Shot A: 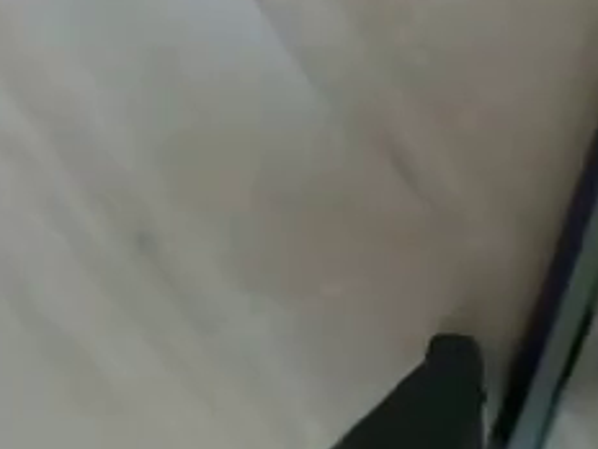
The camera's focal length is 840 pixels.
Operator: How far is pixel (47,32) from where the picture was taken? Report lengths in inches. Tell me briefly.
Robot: Estimated at 3.6 inches.
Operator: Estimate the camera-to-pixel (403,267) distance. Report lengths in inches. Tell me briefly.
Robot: 3.6 inches or so.
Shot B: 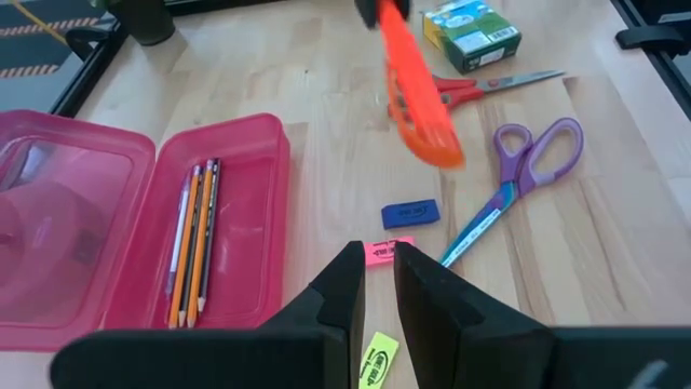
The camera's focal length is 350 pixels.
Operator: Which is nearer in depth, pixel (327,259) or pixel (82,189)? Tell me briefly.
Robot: Pixel (327,259) is closer to the camera.
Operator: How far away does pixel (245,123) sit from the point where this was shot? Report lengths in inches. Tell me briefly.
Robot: About 14.2 inches.
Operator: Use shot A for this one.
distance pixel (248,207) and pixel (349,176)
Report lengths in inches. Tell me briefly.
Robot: 0.5 inches
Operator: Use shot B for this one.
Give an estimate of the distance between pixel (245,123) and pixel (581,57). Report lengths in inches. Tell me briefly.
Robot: approx 15.0 inches
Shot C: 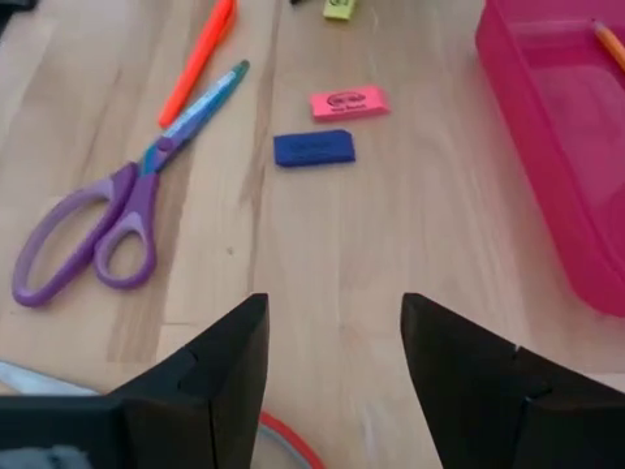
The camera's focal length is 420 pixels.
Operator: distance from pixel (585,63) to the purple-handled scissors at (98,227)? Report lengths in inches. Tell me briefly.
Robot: Roughly 12.9 inches.
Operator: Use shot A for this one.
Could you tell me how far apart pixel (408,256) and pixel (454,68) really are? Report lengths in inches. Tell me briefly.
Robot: My estimate is 0.8 inches.
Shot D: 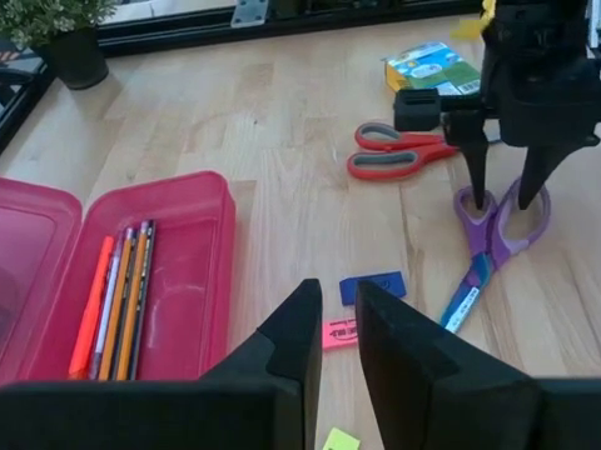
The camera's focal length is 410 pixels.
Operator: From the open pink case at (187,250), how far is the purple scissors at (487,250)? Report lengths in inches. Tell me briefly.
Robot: Straight line: 10.1 inches.
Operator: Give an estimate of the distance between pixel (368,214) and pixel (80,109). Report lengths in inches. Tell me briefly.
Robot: They're about 16.8 inches apart.
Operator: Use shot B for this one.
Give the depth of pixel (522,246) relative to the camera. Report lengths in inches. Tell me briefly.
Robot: It's about 11.2 inches away.
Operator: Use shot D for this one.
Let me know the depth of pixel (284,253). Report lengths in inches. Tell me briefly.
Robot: 14.0 inches or so.
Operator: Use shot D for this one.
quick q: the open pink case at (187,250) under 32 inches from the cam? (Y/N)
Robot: Y
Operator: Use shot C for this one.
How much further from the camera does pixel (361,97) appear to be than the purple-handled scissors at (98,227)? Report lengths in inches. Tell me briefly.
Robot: About 1.5 inches.
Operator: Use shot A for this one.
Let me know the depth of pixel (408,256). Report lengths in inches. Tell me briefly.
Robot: The camera is 3.6 inches from pixel (408,256).
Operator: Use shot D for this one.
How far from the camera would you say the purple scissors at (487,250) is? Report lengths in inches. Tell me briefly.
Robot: Maybe 12.6 inches.
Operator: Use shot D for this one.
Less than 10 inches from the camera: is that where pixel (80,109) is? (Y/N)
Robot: N
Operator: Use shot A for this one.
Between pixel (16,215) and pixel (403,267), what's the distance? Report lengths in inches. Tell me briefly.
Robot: Around 1.7 inches.
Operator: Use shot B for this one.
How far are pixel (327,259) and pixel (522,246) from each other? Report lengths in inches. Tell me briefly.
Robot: 6.4 inches
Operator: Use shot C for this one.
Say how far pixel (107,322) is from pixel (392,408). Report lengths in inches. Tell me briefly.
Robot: Somewhere around 6.0 inches.
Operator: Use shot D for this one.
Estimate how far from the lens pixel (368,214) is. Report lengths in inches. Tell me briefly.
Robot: Roughly 14.4 inches.
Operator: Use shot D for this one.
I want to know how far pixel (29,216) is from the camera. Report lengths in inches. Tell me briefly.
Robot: Close to 14.4 inches.
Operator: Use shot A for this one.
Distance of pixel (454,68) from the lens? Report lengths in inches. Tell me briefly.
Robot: That's 3.3 inches.
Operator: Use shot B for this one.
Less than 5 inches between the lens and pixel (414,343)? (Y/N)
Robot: Y
